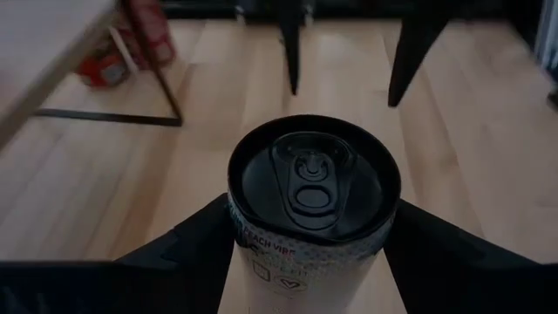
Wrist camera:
<question>Please report the distance between the fingertips and the tall white can at (x=311, y=205).</question>
<answer>2.8 centimeters</answer>
